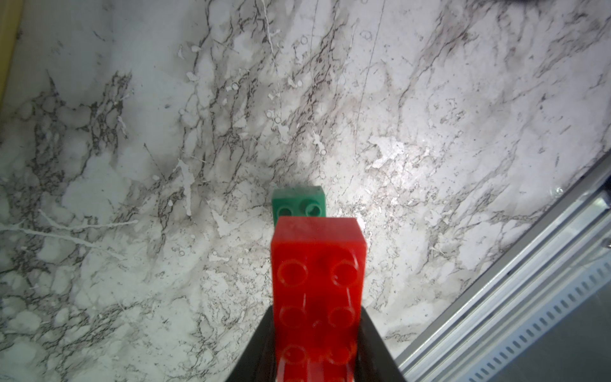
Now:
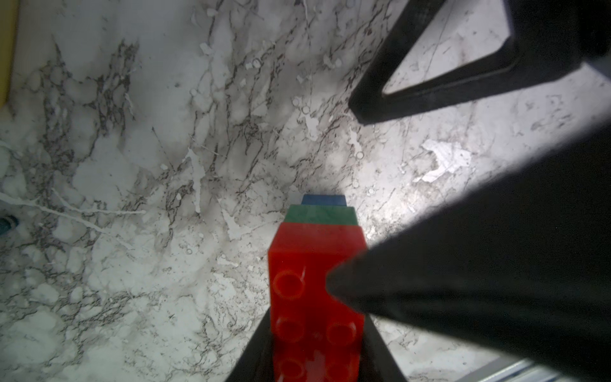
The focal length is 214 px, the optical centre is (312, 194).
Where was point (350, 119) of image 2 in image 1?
[313, 124]
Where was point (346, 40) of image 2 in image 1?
[304, 67]
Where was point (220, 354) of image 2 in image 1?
[215, 352]
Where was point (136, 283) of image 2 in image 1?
[128, 294]
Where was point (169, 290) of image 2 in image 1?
[163, 295]
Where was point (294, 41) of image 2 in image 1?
[264, 69]
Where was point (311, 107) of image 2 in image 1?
[282, 117]
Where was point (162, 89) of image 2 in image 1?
[153, 110]
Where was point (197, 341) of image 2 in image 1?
[192, 343]
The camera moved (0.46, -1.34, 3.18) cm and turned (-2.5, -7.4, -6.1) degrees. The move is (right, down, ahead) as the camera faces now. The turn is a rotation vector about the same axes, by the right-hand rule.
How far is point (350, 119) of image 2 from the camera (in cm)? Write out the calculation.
Same point in image 1: (313, 124)
Lens distortion: small
With the camera's turn undone = (313, 124) rotated by (2.5, 7.4, 6.1) degrees = (349, 115)
Shift in y = 115 - 119 = -4 px, too small to triangulate
Estimated depth ≈ 12.3 cm
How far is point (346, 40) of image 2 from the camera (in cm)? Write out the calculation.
Same point in image 1: (304, 67)
Lens distortion: small, but non-square pixels can throw off triangulation
Estimated depth ≈ 11.0 cm
